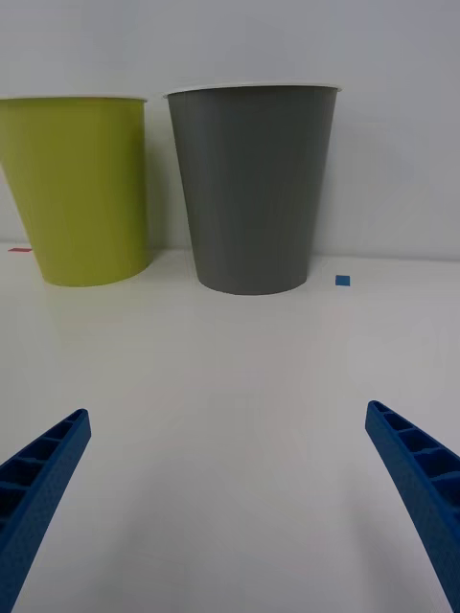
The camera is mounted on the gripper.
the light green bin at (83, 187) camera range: 45.1cm
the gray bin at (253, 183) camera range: 40.0cm
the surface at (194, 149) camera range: 40.5cm
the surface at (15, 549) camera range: 8.8cm
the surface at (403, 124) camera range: 50.0cm
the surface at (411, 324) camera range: 38.7cm
